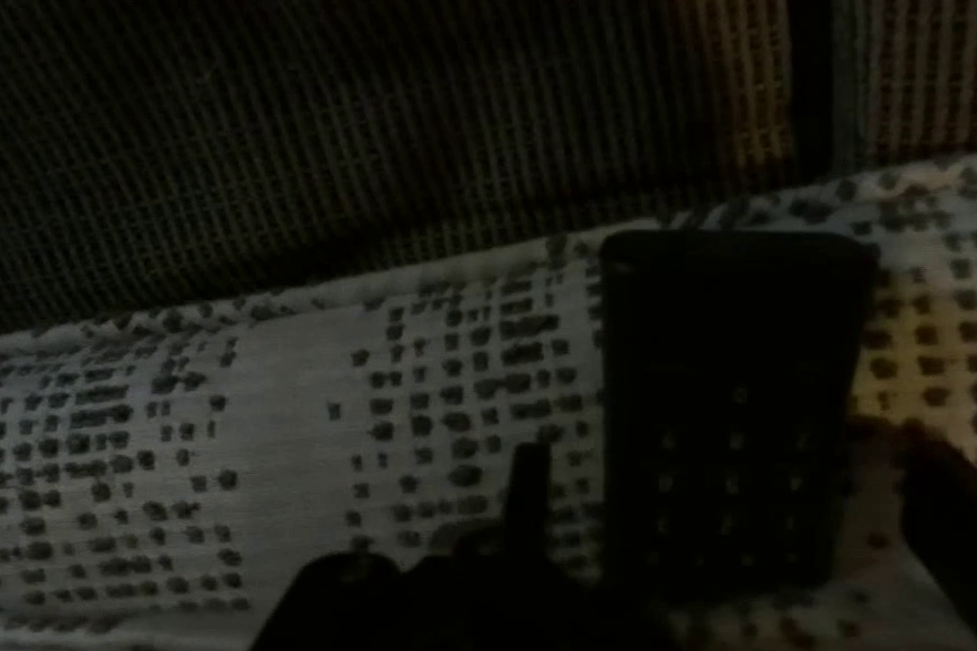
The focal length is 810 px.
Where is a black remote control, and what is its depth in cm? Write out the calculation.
Pixel: (734, 347)
Edge pixels: (605, 416), (845, 416)
Apparent size = 845 - 605 = 240 px
Actual size ≈ 4.7 cm
Depth = focal length × actual size / apparent size = 810 × 4.7 / 240 = 15.9 cm
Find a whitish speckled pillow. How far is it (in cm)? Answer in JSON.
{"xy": [291, 424], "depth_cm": 19.3}
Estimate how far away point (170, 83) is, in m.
0.226
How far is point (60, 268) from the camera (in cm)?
25.9
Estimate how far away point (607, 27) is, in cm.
20.6
